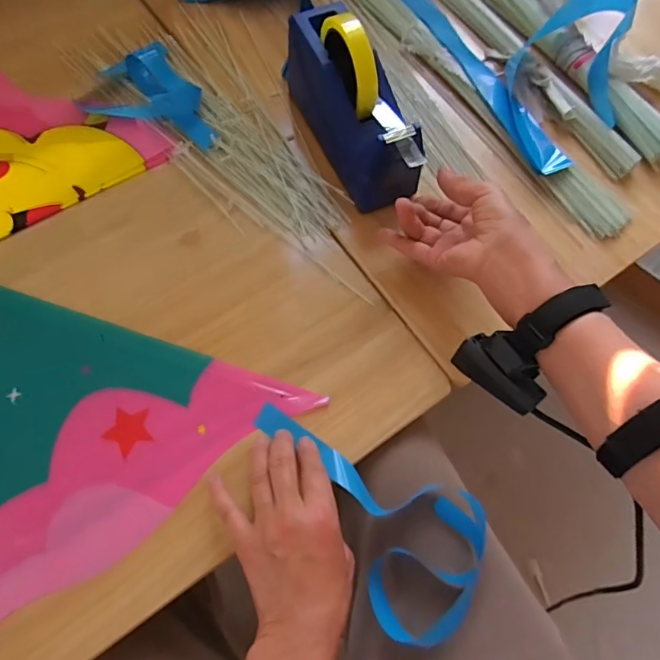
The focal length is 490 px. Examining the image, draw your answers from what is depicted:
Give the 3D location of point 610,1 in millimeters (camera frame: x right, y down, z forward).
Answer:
(324, -380, 569)

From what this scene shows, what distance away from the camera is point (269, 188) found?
21.12 inches

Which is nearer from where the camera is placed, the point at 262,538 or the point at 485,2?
the point at 262,538

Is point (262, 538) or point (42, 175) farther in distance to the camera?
point (42, 175)

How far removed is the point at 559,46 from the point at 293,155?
1.205ft

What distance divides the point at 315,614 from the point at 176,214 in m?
0.402

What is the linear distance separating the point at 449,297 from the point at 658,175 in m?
0.303

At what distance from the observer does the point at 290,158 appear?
1.811ft

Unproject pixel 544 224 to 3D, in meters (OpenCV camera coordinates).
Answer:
(0.236, -0.116, 0.543)

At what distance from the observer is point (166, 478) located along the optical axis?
42.7 centimetres

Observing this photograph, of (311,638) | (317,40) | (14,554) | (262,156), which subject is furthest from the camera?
(262,156)

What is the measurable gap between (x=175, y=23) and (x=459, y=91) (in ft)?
1.218

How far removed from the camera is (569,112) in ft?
1.879

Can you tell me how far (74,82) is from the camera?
58.1 centimetres

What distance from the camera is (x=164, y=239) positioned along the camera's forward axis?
1.693ft

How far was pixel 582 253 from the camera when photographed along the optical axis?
0.529 meters

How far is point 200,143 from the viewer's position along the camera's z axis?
55.3 cm

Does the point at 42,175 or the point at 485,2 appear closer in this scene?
the point at 42,175

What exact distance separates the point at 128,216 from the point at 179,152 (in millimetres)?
96

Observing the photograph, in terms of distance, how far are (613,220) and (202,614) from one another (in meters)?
0.580

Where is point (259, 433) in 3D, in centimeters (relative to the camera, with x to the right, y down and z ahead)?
(-6.3, 9.3, 44.1)

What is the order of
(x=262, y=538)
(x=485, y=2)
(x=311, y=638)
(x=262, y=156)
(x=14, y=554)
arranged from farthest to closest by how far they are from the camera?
(x=485, y=2) > (x=262, y=156) > (x=14, y=554) > (x=262, y=538) > (x=311, y=638)

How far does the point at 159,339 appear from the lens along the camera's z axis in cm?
47.3
